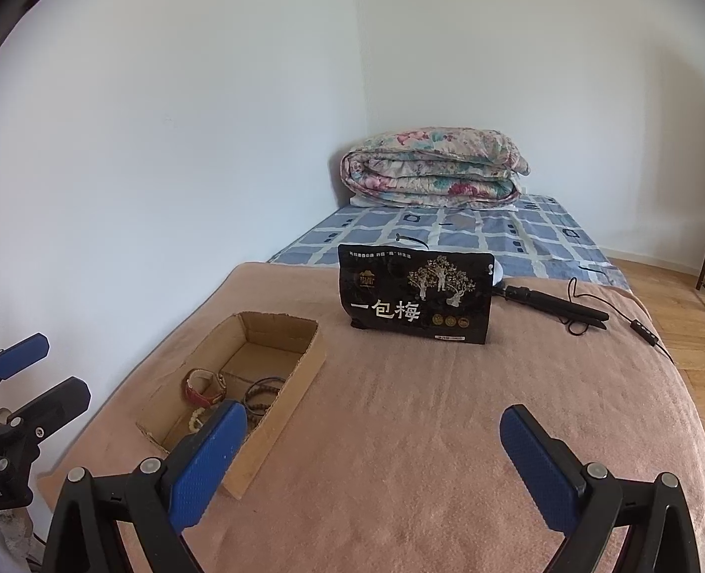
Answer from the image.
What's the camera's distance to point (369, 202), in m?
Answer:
Approximately 1.253 m.
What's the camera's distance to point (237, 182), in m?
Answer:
Approximately 0.739 m.
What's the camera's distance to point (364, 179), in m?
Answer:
Approximately 1.199 m.
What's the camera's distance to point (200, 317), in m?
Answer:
Approximately 0.604 m.
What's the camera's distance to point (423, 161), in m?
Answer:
Approximately 1.113 m.
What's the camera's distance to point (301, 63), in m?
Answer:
Approximately 0.889 m.
